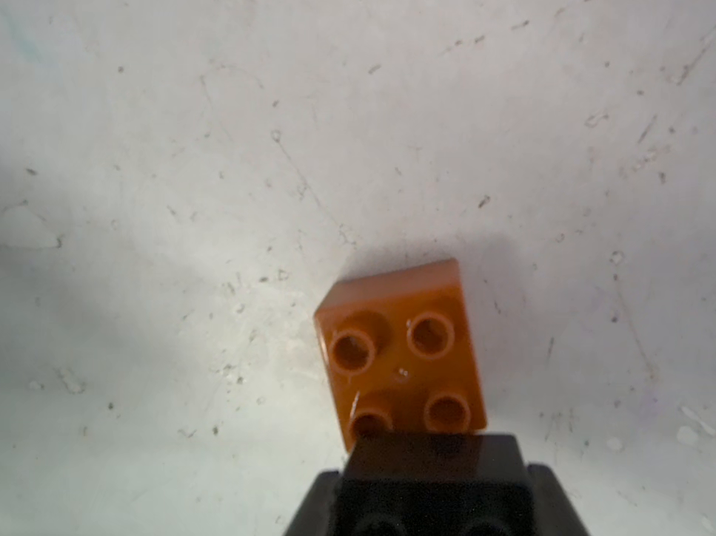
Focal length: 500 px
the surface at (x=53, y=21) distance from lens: 123 millimetres
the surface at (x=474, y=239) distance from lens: 120 millimetres
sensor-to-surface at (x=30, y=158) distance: 132 millimetres
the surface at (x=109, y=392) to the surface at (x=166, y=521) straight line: 37 millimetres
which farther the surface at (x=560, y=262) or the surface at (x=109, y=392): The surface at (x=109, y=392)
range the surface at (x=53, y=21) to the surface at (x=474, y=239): 110 millimetres
